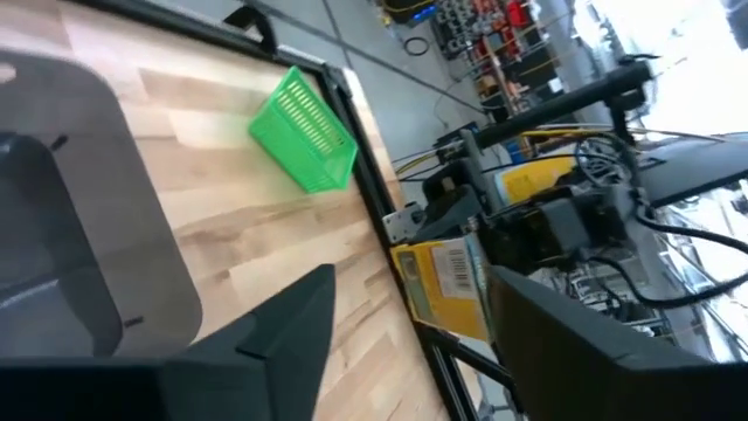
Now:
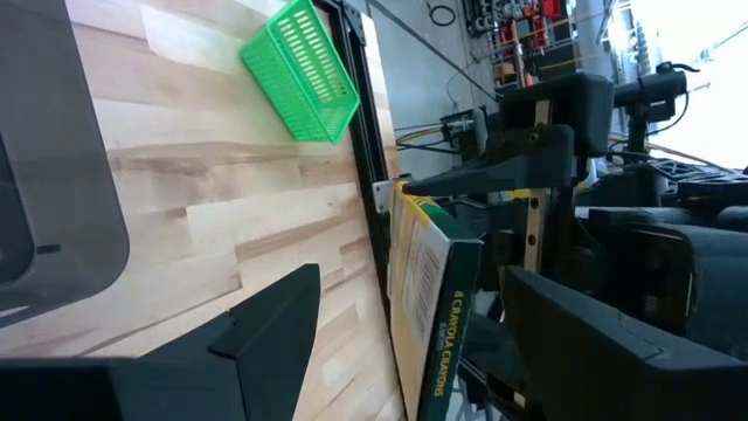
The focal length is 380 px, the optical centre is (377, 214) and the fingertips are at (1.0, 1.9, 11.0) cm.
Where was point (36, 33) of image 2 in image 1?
[109, 152]
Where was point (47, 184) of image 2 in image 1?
[127, 268]
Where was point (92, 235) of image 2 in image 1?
[171, 303]
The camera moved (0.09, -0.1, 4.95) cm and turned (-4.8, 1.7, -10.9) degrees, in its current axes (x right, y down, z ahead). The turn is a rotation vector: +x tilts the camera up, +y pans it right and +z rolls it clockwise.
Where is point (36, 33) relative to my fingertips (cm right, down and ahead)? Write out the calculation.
Match in image 1: (109, 152)
Lens distortion: small
Without the rotation = (109, 152) rotated by (4.8, -1.7, 10.9) degrees = (106, 64)
Disparity in x = 106 - 36 = 70 px
Pixels from centre = 106 - 377 = -271 px
Depth = (focal length * move right - pixels from centre * move ahead) / disparity = (380 * 0.09 - (-271) * 4.95) / 70 = (34.2 - (-1341.45)) / 70 = 1375.65 / 70 = 19.7 cm
Right of the camera ~ -17.9 cm
Down from the camera ~ -9.4 cm
Offset = (right, down, depth) - fingertips = (-17.9, -9.4, 19.7) - (1.0, 1.9, 11.0) = (-18.9, -11.3, 8.7) cm
Between the fingers? no
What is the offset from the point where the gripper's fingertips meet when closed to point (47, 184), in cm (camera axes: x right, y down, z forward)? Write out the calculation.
Match in image 1: (127, 268)
Lens distortion: small
Without the rotation = (127, 268) rotated by (4.8, -1.7, 10.9) degrees = (109, 187)
Disparity in x = 109 - 47 = 62 px
Pixels from centre = 109 - 377 = -268 px
Depth = (focal length * move right - pixels from centre * move ahead) / disparity = (380 * 0.09 - (-268) * 4.95) / 62 = (34.2 - (-1326.6)) / 62 = 1360.8 / 62 = 21.9 cm
Right of the camera ~ -19.3 cm
Down from the camera ~ -1.8 cm
Offset = (right, down, depth) - fingertips = (-19.3, -1.8, 21.9) - (1.0, 1.9, 11.0) = (-20.3, -3.7, 10.9) cm
Between the fingers? no
